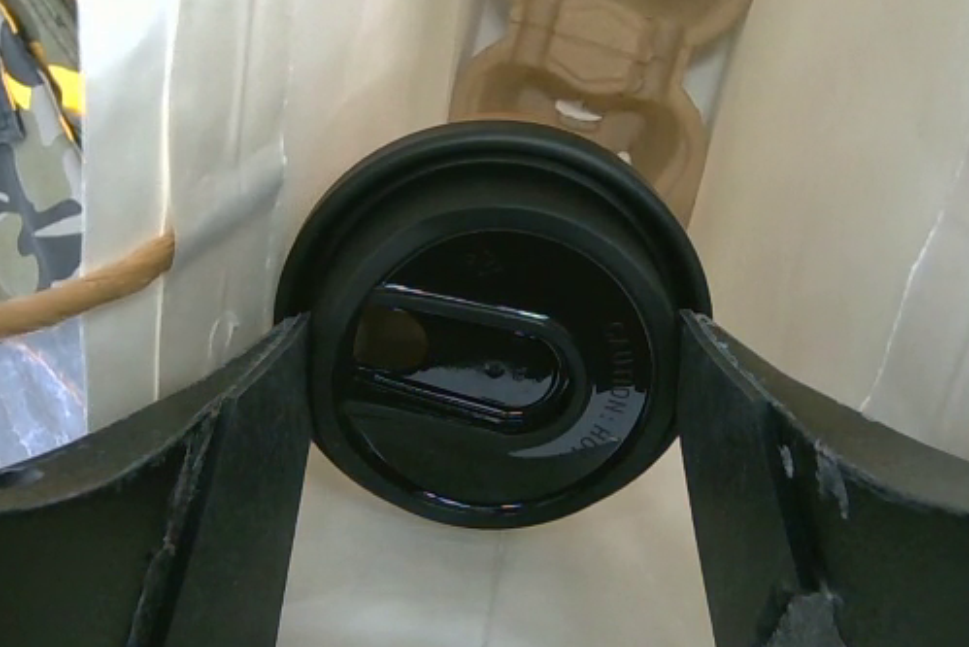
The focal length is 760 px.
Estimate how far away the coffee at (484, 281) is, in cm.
15.1
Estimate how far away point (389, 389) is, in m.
0.14
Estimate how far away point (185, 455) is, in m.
0.08
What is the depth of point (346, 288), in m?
0.13
